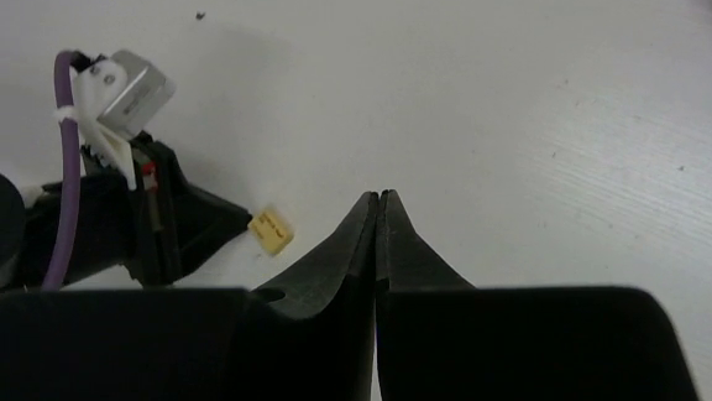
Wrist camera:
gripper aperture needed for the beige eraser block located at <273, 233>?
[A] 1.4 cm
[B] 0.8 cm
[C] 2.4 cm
C
